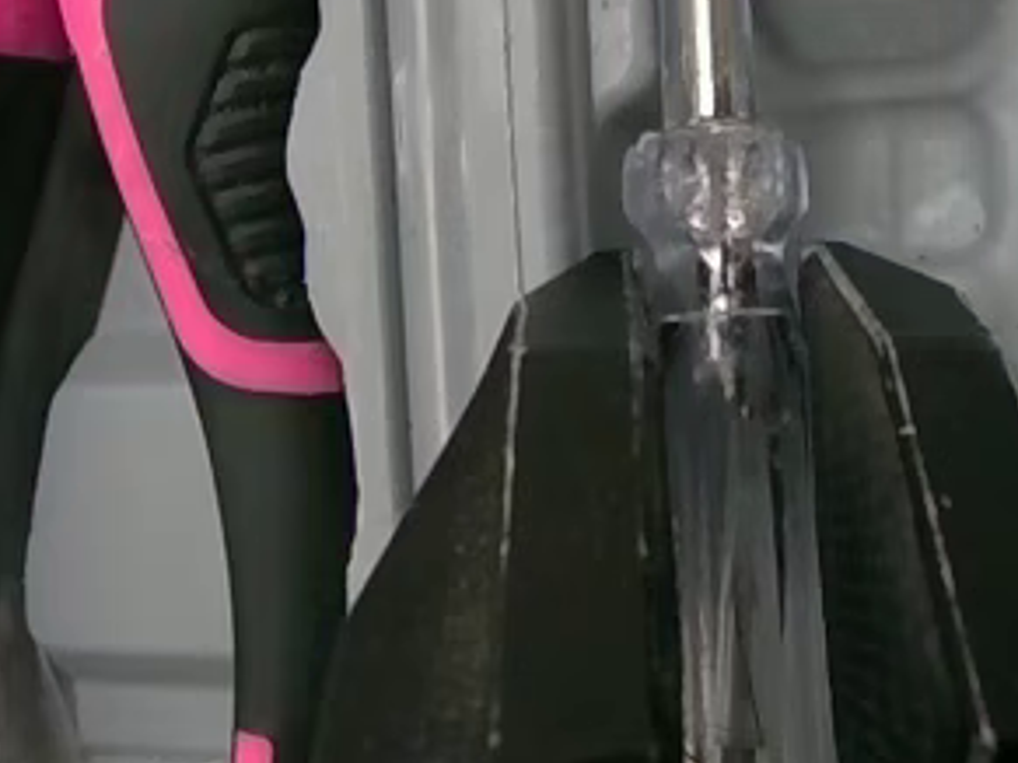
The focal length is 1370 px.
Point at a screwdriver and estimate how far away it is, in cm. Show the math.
Pixel: (711, 180)
Endpoints: (628, 209), (806, 196)
Size in pixels = √((806 − 628)² + (209 − 196)²) = 178 px
True size ≈ 1.4 cm
Distance = focal length × true size ÷ size in pixels = 1370 × 1.4 ÷ 178 = 10.8 cm
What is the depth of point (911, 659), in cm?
6.4
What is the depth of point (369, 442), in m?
0.11
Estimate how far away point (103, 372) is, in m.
0.14
